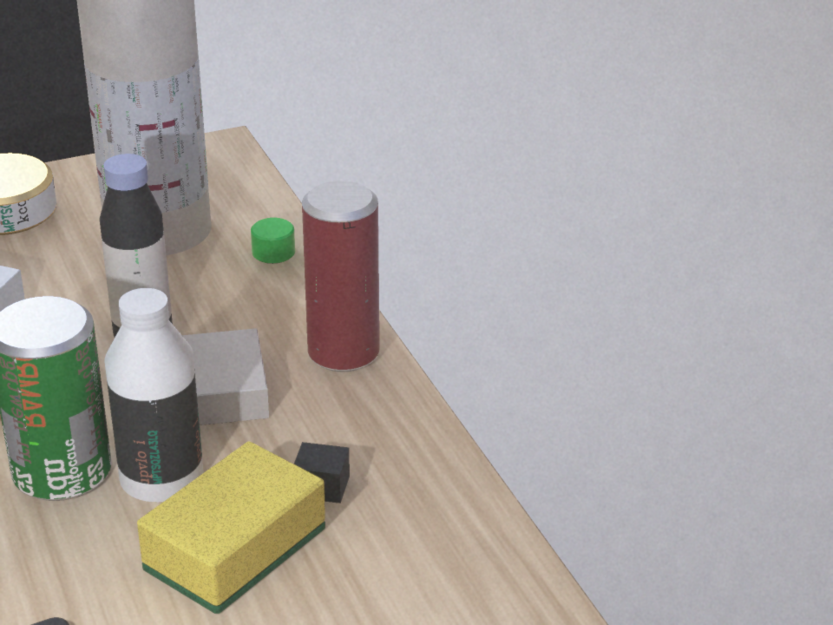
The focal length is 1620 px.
depth reading for the cylinder at (272, 240): 129.1 centimetres
camera range to the box at (229, 376): 113.3 centimetres
proximity winner the spot at pixel (406, 337) vs the spot at pixel (38, 442): the spot at pixel (38, 442)
depth of the bottle at (131, 233): 115.3 centimetres
camera depth of the can at (341, 275): 113.1 centimetres
depth of the spot at pixel (764, 509): 203.1 centimetres
